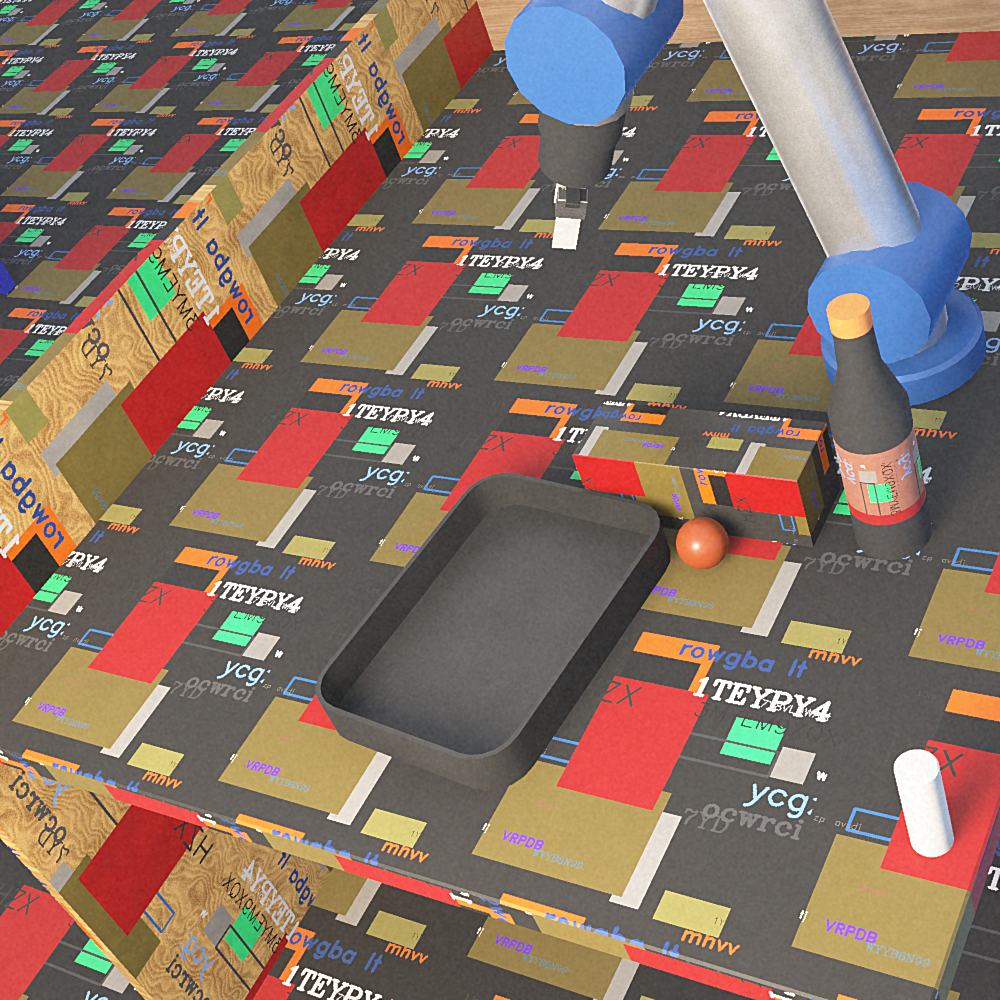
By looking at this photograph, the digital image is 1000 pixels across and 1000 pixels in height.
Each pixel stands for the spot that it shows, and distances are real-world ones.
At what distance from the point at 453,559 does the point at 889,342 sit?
0.42 m

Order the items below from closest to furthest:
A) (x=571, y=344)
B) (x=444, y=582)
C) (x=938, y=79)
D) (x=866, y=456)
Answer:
1. (x=866, y=456)
2. (x=444, y=582)
3. (x=571, y=344)
4. (x=938, y=79)

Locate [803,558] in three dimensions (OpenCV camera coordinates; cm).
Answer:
(24.5, 4.7, 125.9)

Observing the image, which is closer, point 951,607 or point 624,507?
point 951,607

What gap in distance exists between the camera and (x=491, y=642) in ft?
4.25

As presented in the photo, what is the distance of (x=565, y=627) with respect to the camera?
4.202ft

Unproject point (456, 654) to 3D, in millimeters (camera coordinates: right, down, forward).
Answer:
(-36, 129, 1297)

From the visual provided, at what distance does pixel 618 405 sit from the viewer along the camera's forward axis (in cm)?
134.9

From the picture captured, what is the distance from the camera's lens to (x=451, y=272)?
1.73 metres

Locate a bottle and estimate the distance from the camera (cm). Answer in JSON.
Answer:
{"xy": [875, 439], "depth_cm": 114.4}

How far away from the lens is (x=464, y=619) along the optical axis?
1.32 meters

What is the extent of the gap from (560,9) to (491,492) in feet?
1.40

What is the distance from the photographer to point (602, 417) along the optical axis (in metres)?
1.34

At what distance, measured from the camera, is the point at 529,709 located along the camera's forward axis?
1229mm

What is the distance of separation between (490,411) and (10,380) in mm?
1926

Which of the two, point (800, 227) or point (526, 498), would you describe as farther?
point (800, 227)

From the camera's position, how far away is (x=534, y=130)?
6.244ft

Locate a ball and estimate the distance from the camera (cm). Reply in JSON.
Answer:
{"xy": [702, 543], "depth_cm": 125.5}

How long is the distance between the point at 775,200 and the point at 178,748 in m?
0.83
